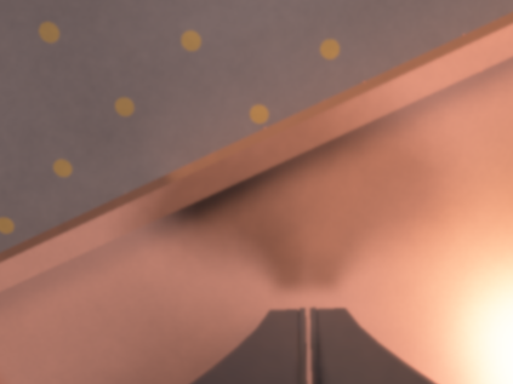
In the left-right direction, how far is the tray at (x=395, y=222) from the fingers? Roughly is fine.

0.02 m to the right.

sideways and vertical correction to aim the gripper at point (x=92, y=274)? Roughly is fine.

0.05 m to the left, then 0.01 m up.

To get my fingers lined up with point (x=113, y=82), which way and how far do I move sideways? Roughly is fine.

0.04 m to the left.

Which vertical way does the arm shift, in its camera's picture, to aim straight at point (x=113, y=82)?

Up.

